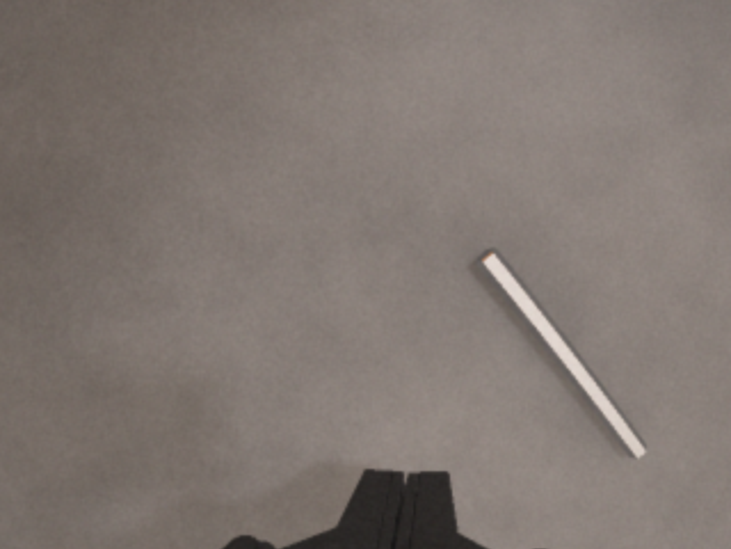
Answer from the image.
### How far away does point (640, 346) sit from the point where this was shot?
~0.127 meters.

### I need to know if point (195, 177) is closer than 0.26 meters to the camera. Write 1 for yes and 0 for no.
1

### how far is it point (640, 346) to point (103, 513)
~0.157 meters.

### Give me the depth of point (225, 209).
~0.120 meters.

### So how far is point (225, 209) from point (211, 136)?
~0.017 meters.

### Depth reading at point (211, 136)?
~0.116 meters.

